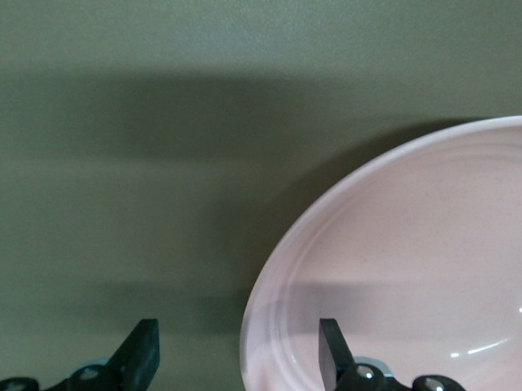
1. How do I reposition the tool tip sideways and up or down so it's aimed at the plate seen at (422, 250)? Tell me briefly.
83 mm to the right and 40 mm up should do it.
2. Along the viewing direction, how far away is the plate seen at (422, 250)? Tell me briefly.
It's about 157 mm away.
